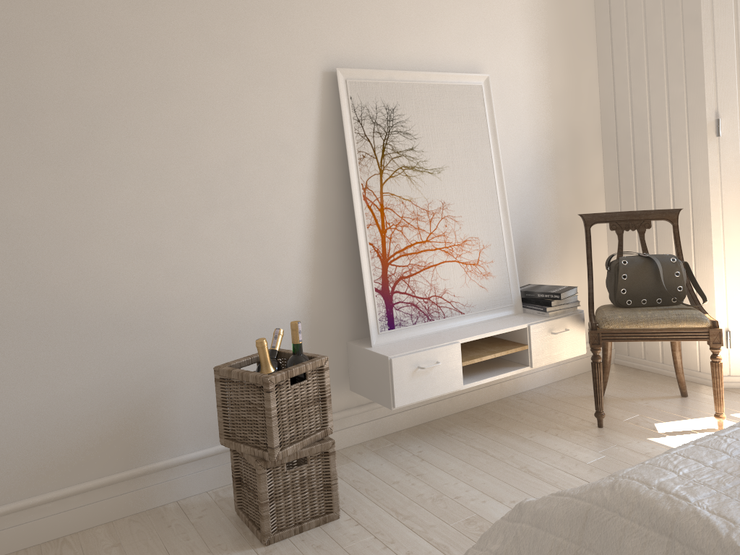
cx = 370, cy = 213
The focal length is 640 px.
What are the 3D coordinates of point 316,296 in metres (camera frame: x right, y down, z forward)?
(-0.22, 0.35, 2.66)

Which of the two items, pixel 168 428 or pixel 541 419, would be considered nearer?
pixel 168 428

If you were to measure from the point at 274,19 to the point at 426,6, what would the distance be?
2.53 ft

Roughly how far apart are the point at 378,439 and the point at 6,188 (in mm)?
1770

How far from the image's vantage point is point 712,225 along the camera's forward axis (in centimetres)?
309

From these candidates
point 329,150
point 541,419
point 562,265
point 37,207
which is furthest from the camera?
point 562,265

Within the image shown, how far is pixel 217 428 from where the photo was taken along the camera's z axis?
2436 millimetres

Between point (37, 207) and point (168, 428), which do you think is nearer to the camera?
point (37, 207)

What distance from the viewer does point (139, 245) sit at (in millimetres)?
2286

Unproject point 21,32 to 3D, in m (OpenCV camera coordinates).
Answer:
(-1.14, -0.59, 2.09)

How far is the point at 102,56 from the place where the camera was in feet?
7.30

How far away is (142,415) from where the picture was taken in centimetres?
229

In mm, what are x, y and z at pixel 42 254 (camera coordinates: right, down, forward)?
(-1092, 138, 2125)

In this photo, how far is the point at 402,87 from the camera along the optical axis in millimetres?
2846

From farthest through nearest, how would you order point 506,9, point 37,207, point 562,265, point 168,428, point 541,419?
point 562,265
point 506,9
point 541,419
point 168,428
point 37,207

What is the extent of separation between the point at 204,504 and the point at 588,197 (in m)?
2.47

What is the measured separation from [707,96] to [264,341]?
2.42 meters

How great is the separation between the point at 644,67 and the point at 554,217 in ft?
2.97

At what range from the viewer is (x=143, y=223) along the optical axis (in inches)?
90.4

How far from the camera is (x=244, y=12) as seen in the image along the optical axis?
2494 mm

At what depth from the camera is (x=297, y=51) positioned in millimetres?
2612

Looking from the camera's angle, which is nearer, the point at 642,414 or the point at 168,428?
the point at 168,428

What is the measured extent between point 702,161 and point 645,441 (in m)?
1.38
